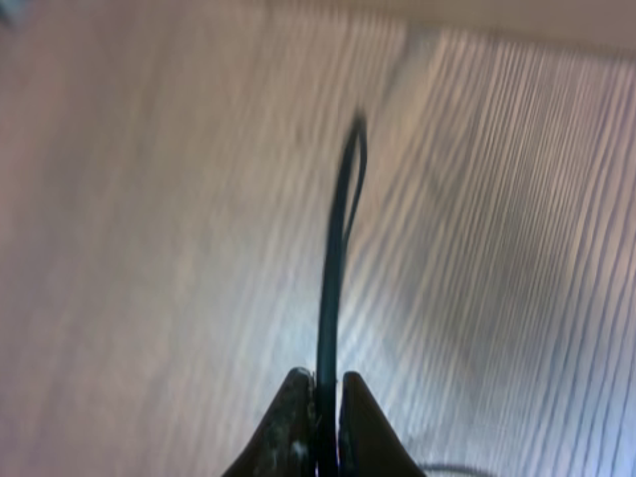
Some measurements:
The range from the camera to the surface at (251, 37) is 37.7 centimeters.
Seen from the camera, the surface at (410, 347) lies at a depth of 31.6 centimeters.
Seen from the camera, the surface at (82, 149) lies further off than the surface at (345, 334) by about 6.6 centimeters.
